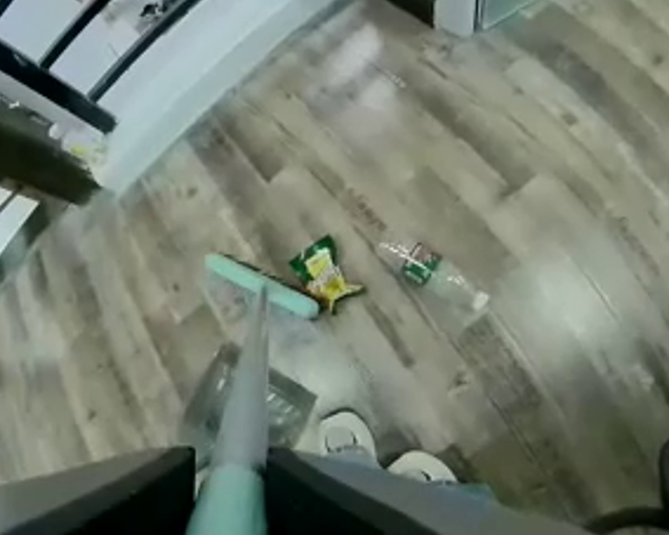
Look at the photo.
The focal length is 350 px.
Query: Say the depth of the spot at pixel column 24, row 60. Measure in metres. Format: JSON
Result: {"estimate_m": 0.597}
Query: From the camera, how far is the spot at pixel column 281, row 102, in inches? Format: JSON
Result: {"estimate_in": 36.7}
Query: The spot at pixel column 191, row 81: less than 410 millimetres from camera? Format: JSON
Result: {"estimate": false}
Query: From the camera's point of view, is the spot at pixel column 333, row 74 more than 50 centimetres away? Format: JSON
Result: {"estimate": true}
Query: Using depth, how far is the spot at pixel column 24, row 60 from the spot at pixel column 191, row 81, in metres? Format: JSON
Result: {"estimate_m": 0.460}
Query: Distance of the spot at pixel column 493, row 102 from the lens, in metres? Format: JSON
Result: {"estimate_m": 0.816}
